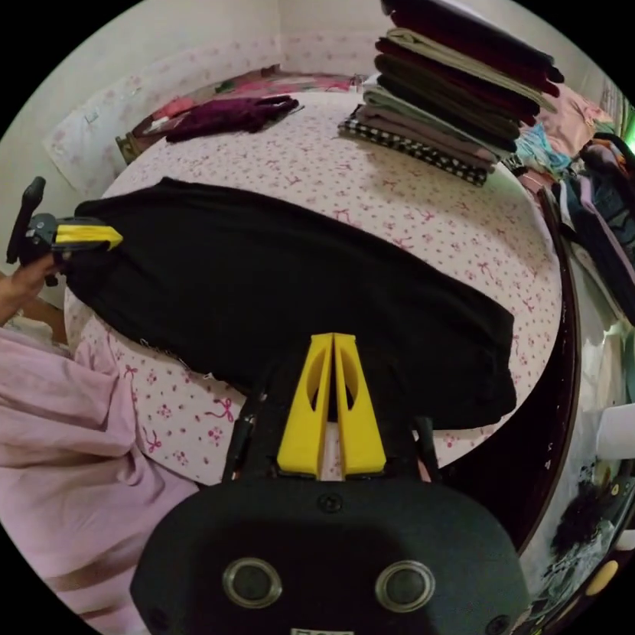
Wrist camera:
The point at x=144, y=230 sits 39.6 cm from the camera.
The distance between the camera and the point at x=477, y=373 comes out to 26.2 cm.
From the camera's viewpoint, the farther of the point at x=257, y=368 and the point at x=496, y=275 is the point at x=496, y=275.
The estimated depth of the point at x=343, y=287 from the camera is 32.6 cm.
Along the camera's viewing axis, the point at x=150, y=413 is 26.6 cm out.
Measured in 3D, the distance from the point at x=150, y=413 to the point at x=257, y=368 is 20.6 cm.
